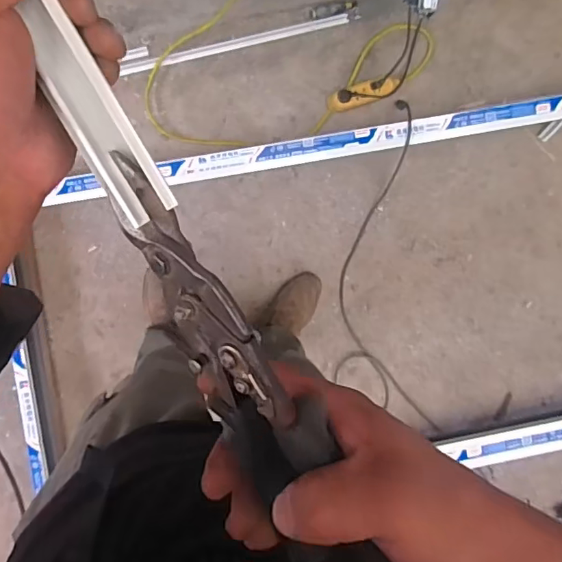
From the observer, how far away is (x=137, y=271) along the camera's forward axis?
121.3 centimetres

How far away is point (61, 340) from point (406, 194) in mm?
916

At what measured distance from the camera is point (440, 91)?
3.910 ft

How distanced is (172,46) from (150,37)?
0.056 metres

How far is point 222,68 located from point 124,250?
1.634ft

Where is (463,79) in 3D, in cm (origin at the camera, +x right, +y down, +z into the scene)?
(43.9, -49.3, 118.8)

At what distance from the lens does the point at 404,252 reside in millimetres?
1284

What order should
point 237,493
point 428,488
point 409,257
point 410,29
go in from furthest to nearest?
point 409,257 → point 410,29 → point 237,493 → point 428,488

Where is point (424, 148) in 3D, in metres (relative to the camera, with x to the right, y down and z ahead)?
(0.341, -0.326, 1.203)

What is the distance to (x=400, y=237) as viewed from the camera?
127.4cm

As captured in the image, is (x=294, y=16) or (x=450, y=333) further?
(x=450, y=333)

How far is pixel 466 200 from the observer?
4.082 feet

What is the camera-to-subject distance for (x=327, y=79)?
1.173 m

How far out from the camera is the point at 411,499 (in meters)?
0.228

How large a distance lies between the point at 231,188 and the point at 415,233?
1.529 ft

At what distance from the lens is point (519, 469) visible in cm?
134.8

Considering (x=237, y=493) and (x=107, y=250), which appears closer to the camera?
(x=237, y=493)

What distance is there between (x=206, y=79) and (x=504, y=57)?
71.1 cm

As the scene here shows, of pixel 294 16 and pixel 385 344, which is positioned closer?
pixel 294 16

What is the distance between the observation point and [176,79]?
1.139 meters

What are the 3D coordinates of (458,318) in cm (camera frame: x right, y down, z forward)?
(43.1, 7.7, 130.9)

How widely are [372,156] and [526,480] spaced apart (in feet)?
2.785

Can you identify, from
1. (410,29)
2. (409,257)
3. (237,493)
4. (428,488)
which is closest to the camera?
(428,488)
